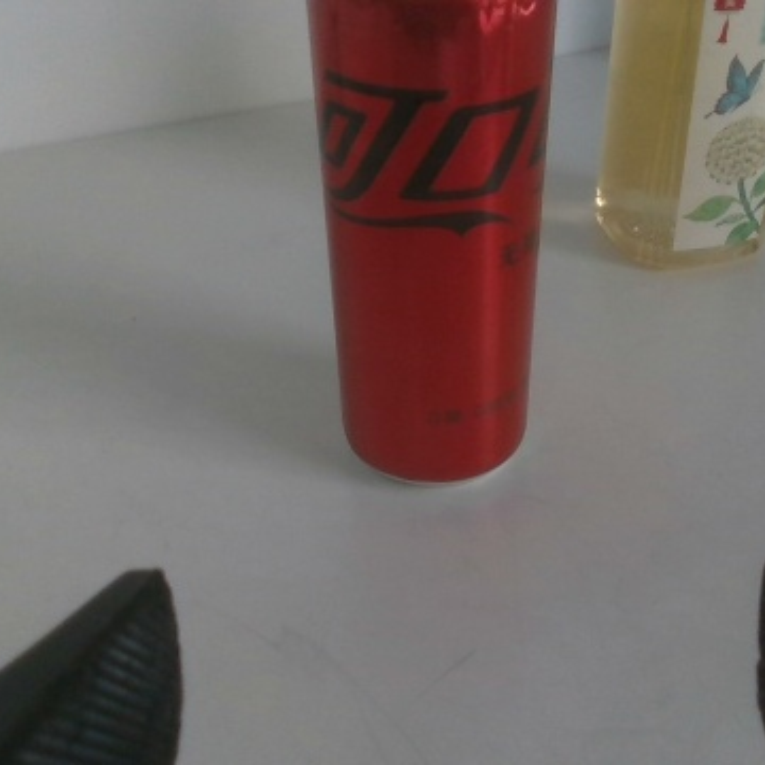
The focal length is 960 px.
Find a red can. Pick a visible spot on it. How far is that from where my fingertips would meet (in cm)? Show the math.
Where the fingertips would meet: at (474, 633), depth ~ 11.9 cm
Red can: at (432, 234), depth ~ 22.1 cm
Forward = object depth - fingertip depth = 22.1 - 11.9 = 10.2 cm
Right of the fingertips ~ -0.6 cm
Down from the fingertips ~ -6.5 cm
Total distance = sqrt(forward**2 + right**2 + down**2) = sqrt(10.2**2 + (-0.6)**2 + (-6.5)**2) = 12.1 cm
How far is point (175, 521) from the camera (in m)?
0.275
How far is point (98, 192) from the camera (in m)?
0.462
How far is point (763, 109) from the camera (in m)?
0.343
